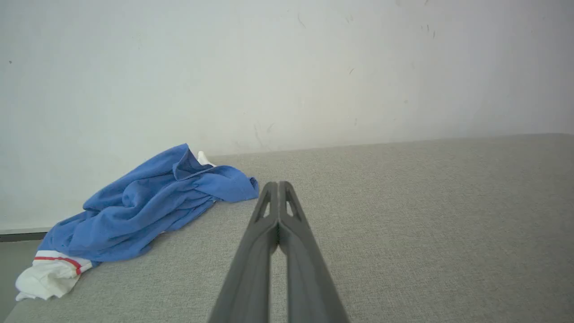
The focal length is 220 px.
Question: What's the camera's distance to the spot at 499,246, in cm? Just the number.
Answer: 23.3

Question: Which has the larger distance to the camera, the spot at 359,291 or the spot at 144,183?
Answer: spot at 144,183

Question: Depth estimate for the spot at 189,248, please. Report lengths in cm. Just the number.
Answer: 26.2

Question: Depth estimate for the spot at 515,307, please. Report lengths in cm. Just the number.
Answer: 18.6

